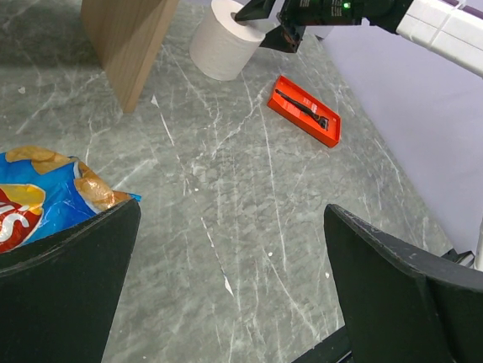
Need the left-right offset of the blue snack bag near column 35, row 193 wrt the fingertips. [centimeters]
17.6 to the left

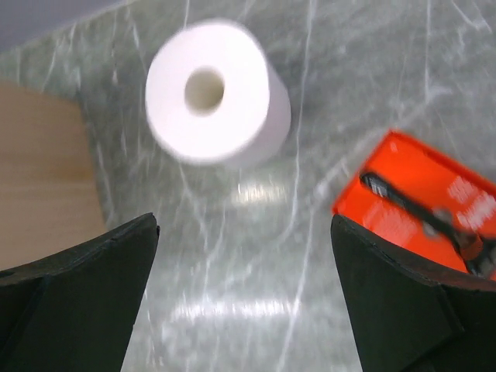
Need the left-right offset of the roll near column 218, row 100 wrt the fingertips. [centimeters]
2.5 to the left

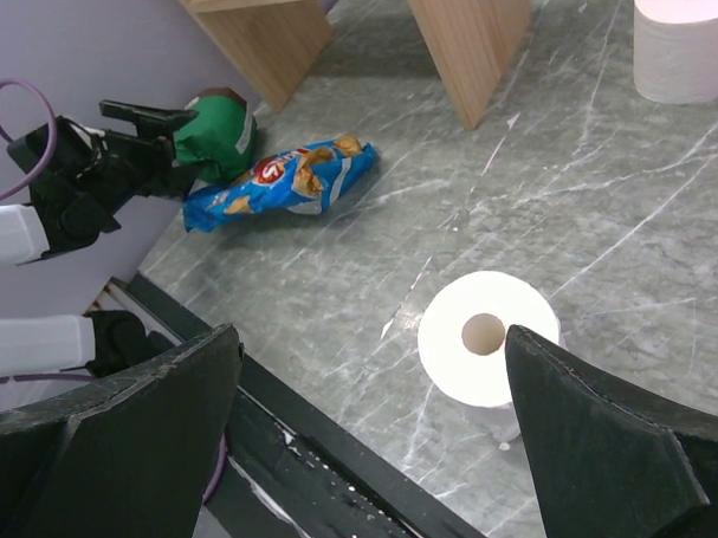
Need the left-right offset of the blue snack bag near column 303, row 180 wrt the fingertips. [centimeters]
9.5 to the left

